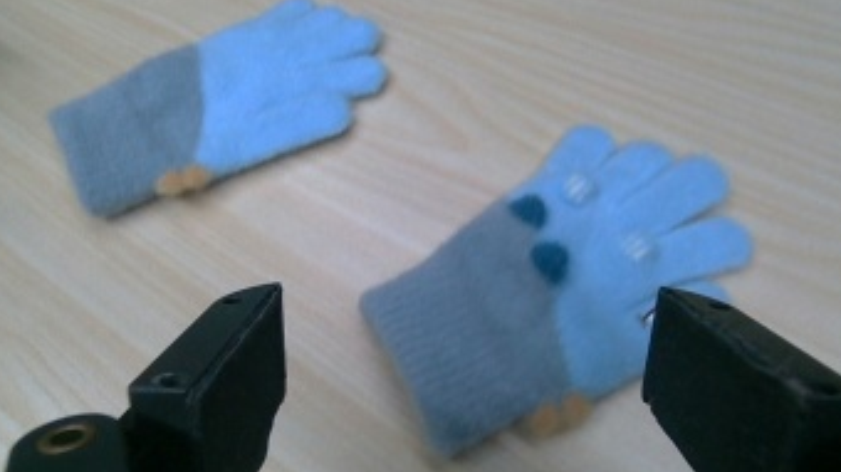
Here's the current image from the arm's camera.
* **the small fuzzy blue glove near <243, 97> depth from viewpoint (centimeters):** 22
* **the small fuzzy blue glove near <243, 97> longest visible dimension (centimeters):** 13
